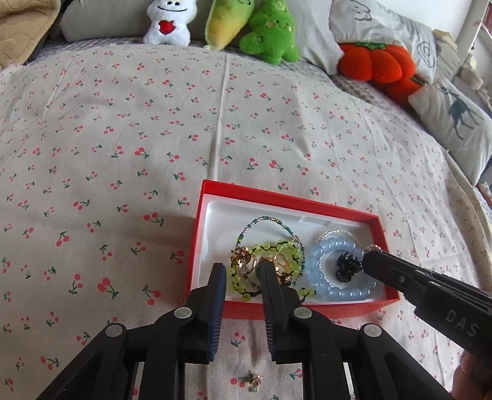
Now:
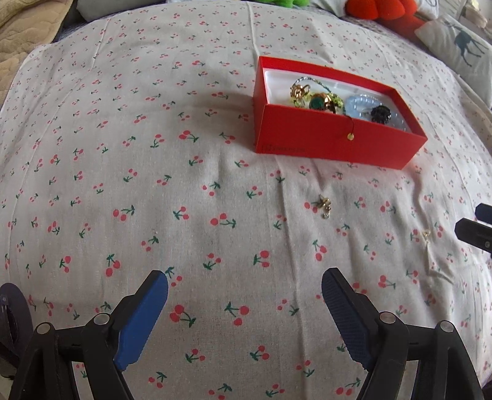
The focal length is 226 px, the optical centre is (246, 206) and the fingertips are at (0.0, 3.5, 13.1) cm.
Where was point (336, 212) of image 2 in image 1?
[267, 384]
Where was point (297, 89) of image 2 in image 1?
[241, 254]
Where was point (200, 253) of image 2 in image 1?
out of view
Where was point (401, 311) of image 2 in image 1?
out of view
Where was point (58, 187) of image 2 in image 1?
out of view
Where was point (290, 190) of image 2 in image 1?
[215, 369]
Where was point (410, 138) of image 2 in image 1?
[376, 304]
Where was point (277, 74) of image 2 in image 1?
[225, 205]
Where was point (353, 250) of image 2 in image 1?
out of view
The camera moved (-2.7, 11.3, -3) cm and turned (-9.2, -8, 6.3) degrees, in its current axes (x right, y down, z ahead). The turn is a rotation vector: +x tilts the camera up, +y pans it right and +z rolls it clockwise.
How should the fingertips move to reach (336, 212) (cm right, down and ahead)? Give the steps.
In image 1: (267, 384)
Lens distortion: too large to triangulate
Depth ≈ 18.4 cm
Right of the camera ≈ 7.8 cm
Down from the camera ≈ 0.5 cm
From the fingertips = (right, down, depth) − fingertips = (7.8, 0.5, 18.4) − (0.0, 3.5, 13.1) = (7.8, -3.0, 5.3) cm
Between the fingers? no
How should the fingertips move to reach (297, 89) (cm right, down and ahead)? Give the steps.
In image 1: (241, 254)
Lens distortion: too large to triangulate
Depth ≈ 18.1 cm
Right of the camera ≈ 4.7 cm
Down from the camera ≈ -10.6 cm
From the fingertips = (right, down, depth) − fingertips = (4.7, -10.6, 18.1) − (0.0, 3.5, 13.1) = (4.7, -14.1, 5.0) cm
Between the fingers? no
